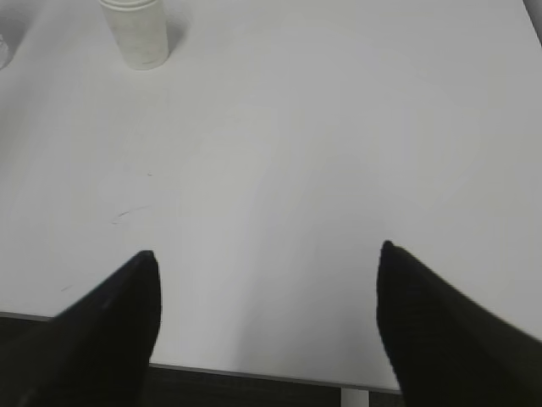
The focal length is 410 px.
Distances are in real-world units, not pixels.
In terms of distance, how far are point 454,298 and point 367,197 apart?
0.314 metres

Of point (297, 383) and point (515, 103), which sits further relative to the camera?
point (515, 103)

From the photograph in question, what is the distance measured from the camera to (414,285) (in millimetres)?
95

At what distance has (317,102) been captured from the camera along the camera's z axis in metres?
0.470

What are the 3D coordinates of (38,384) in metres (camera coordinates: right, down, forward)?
(-0.034, 0.029, 0.061)

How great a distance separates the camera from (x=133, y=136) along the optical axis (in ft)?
1.424

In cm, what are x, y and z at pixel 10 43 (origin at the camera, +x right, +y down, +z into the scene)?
(-31.9, -17.6, 50.9)

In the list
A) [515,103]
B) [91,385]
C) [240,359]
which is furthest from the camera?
[515,103]

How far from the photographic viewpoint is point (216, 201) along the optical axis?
39.2cm

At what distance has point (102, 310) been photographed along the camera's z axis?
0.281 feet

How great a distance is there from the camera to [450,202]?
1.307 feet

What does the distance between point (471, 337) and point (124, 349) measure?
0.072 meters

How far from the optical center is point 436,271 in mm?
358

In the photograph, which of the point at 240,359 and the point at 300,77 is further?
the point at 300,77

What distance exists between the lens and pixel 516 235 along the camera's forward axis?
380mm

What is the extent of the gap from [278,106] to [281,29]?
0.457ft

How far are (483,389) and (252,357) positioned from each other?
0.891 feet

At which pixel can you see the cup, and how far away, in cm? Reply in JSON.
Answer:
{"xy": [137, 32], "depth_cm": 45.0}
